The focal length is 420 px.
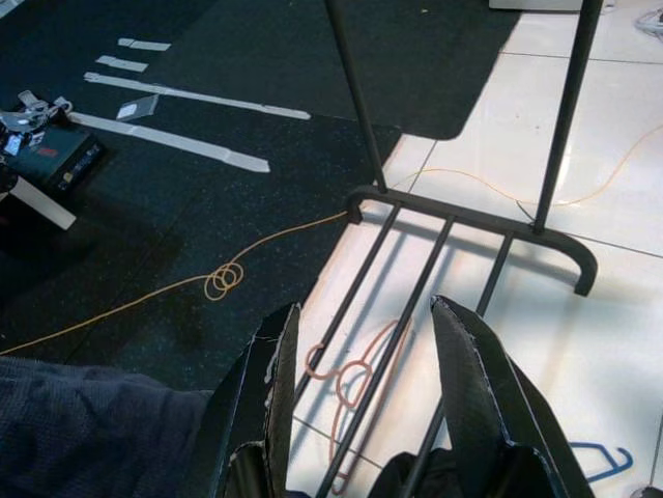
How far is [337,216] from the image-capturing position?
939mm

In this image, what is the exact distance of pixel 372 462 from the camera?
2.200 ft

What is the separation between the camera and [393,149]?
101.3cm

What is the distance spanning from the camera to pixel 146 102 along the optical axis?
135.6 centimetres

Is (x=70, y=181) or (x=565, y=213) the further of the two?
(x=70, y=181)

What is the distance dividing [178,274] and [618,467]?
0.87 meters

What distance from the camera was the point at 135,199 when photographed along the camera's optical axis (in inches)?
44.28

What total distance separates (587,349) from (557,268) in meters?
0.15

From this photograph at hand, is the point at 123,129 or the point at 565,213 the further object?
the point at 123,129

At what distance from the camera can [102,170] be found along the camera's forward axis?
1.22m

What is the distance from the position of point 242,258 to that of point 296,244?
0.414 ft

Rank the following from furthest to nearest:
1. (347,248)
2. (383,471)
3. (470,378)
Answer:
(347,248) → (383,471) → (470,378)

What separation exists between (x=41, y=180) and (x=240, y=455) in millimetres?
1348

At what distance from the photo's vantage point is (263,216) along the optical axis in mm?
990

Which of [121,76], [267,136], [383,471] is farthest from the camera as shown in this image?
[121,76]

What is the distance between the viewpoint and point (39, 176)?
3.751 feet

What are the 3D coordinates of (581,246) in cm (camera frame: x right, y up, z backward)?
(37.9, 0.4, -65.1)

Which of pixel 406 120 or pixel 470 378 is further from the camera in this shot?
pixel 406 120

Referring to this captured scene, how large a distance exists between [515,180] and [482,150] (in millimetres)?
110

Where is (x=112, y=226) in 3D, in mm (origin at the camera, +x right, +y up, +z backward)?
(-583, 57, -1088)

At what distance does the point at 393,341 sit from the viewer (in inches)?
26.08

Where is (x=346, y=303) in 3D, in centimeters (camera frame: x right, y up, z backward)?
(1.6, -9.3, -71.5)

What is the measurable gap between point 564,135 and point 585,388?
1.270ft
